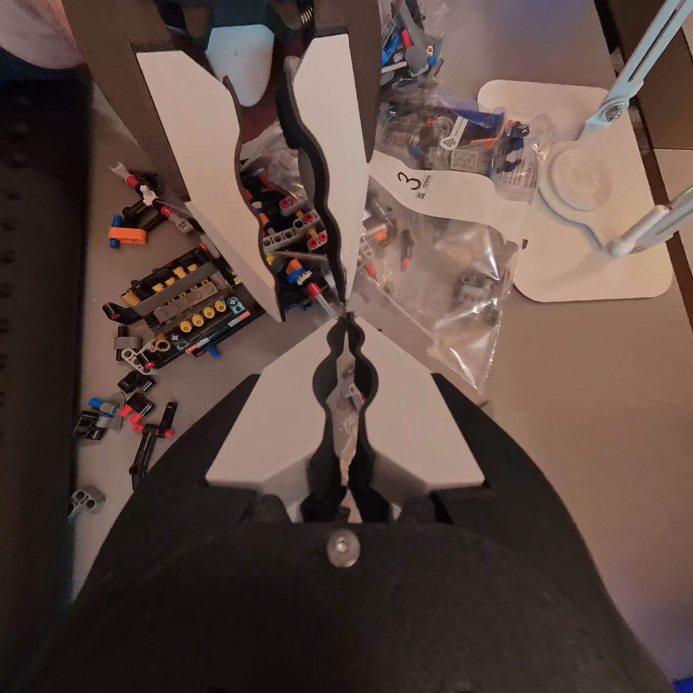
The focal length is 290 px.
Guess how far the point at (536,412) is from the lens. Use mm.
around 235 mm
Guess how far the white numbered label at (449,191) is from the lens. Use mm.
around 217 mm
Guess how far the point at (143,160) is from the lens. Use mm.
around 225 mm
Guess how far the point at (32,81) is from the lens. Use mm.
around 201 mm
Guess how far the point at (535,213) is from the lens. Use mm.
around 264 mm
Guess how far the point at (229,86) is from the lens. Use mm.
around 99 mm
